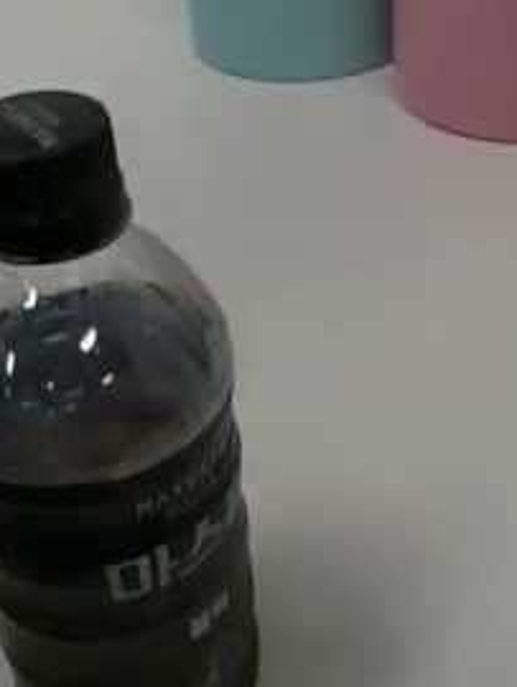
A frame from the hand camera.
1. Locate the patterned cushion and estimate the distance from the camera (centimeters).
can't see any patterned cushion
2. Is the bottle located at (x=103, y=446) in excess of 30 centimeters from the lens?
no
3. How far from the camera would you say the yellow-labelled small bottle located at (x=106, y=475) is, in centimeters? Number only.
not in frame
